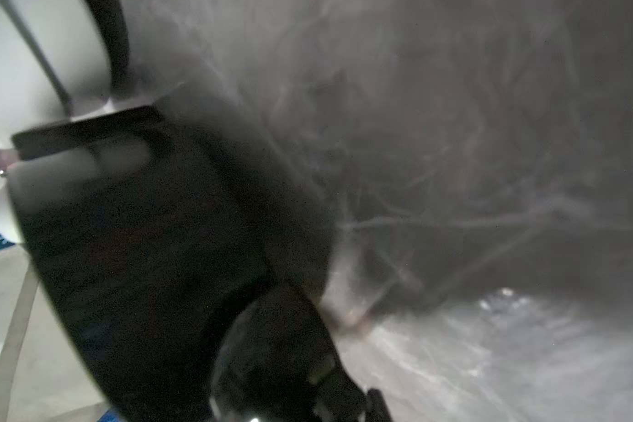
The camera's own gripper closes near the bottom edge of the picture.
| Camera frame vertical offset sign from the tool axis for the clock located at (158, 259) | up |
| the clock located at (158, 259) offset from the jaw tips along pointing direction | 0.6 centimeters |
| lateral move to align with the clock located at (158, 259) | 5.0 centimeters left |
